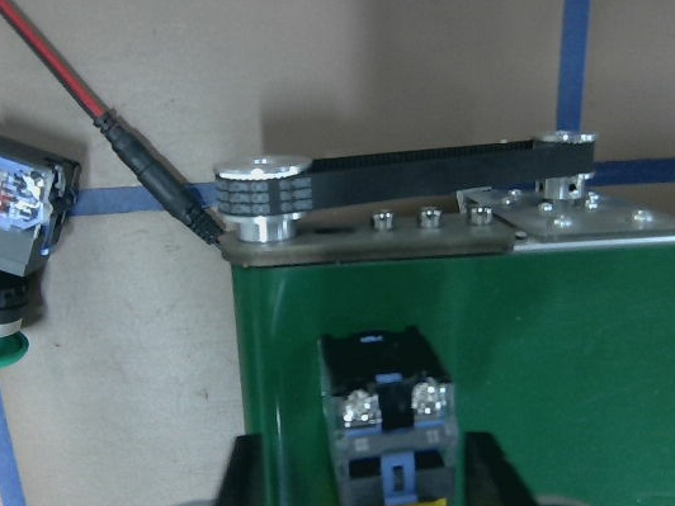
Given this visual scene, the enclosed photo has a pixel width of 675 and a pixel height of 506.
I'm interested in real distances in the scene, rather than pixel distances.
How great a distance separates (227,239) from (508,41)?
5.18 inches

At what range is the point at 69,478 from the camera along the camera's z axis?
0.837 ft

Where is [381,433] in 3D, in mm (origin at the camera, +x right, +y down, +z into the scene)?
(11, 46, 150)

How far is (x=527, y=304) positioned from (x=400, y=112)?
90 millimetres

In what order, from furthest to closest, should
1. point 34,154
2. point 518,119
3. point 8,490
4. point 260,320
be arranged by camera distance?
point 8,490 > point 518,119 > point 34,154 > point 260,320

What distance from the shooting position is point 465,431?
184mm

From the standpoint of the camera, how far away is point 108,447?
252mm

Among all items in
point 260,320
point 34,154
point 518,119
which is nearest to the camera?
point 260,320

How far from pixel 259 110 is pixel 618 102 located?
0.454 feet

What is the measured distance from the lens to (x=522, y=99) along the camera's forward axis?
8.95 inches

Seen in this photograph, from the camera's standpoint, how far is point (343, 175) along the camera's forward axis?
0.530 ft

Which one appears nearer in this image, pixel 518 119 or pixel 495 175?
pixel 495 175

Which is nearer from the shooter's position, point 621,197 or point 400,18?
point 400,18

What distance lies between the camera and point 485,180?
18.1 cm

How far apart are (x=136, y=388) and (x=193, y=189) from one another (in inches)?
3.55

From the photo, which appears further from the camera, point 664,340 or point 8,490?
point 8,490

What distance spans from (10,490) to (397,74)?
0.241 meters

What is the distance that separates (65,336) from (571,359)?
0.190 metres

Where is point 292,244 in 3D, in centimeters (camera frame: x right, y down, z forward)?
(-1.2, -0.2, 16.1)

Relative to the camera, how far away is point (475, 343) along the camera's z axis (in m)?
0.175

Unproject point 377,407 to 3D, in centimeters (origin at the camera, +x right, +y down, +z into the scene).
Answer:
(1.0, 3.9, 14.9)

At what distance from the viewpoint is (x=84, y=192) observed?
22.1 centimetres

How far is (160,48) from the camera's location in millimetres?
208
